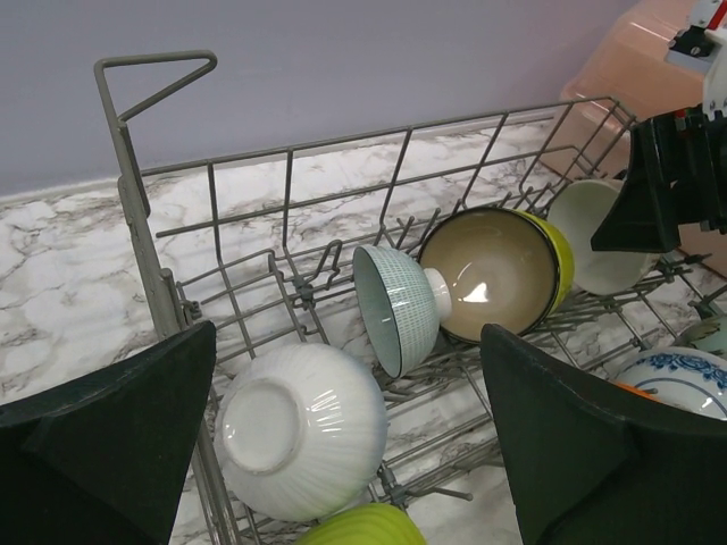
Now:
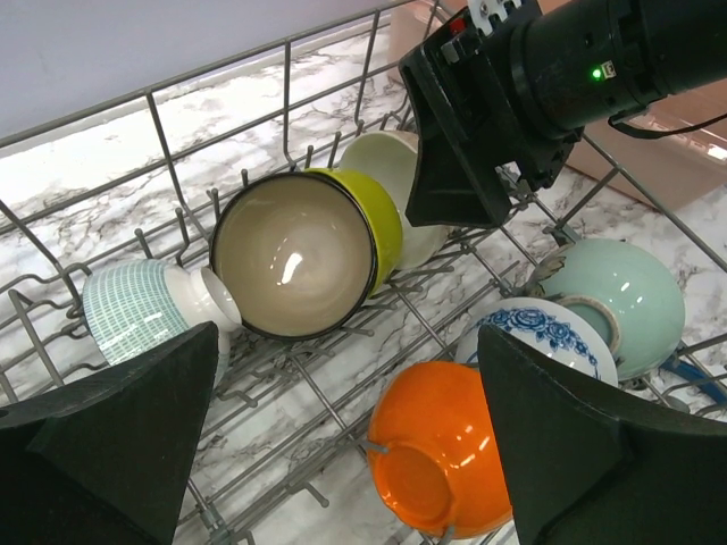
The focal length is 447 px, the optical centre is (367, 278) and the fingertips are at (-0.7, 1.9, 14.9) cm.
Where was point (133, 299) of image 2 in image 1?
[406, 269]
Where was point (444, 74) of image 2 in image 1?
[662, 139]
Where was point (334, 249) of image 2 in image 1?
[513, 278]
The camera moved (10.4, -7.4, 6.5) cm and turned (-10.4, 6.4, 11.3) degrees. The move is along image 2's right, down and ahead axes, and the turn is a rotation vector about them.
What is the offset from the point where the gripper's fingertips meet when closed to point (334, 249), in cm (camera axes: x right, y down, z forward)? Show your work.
Same point in image 1: (513, 278)
Lens distortion: small
With the camera's turn undone = (513, 278) rotated by (10.4, -6.4, -11.3) degrees = (451, 174)
Parallax in x = 451 - 334 = 117 px
Pixels from centre = 451 - 367 = 84 px
Depth = (focal length * move right - pixels from centre * move ahead) / parallax = (447 * 10.4 - 84 * 6.5) / 117 = (4648.8 - 546) / 117 = 4102.8 / 117 = 35.1 cm
Right of the camera = (x - centre x) * depth / focal length = (334 - 367) * 35.1 / 447 = -2.6 cm
Down from the camera = (y - centre y) * depth / focal length = (249 - 278) * 35.1 / 447 = -2.3 cm
Offset = (right, down, depth) - fingertips = (-2.6, -2.3, 35.1) - (-0.7, 1.9, 14.9) = (-1.9, -4.2, 20.2) cm
Between the fingers? no
